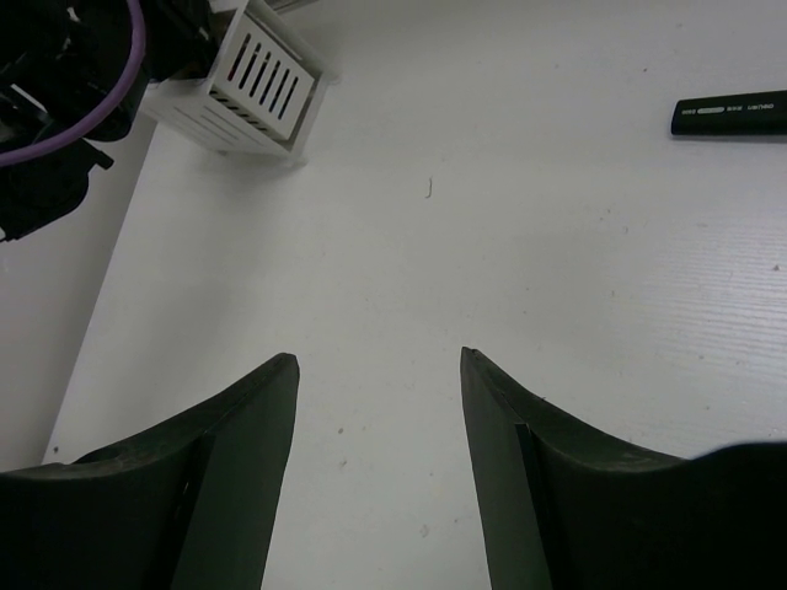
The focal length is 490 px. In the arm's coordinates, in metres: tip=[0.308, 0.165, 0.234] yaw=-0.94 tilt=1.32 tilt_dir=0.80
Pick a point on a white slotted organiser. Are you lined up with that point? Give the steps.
White slotted organiser: at (255, 105)
Going straight down, the gripper lands at: (571, 432)
Offset right in the image ≈ -0.230 m
Offset up in the image ≈ 0.321 m
Image right, in the arm's axes = (cos(yaw), sin(yaw)) = (cos(-0.94), sin(-0.94)) = (0.590, -0.808)
Image up, in the arm's axes = (-sin(yaw), cos(yaw)) = (0.808, 0.590)
Move = offset right × image right + offset up × image up = -0.230 × (0.590, -0.808) + 0.321 × (0.808, 0.590) = (0.124, 0.375) m
Target = tip + move = (0.308, 0.165) + (0.124, 0.375) = (0.432, 0.540) m
Length of the move = √(0.124² + 0.375²) = 0.395 m
Lined up (within 0.02 m)? 0.395 ≥ 0.02, so no
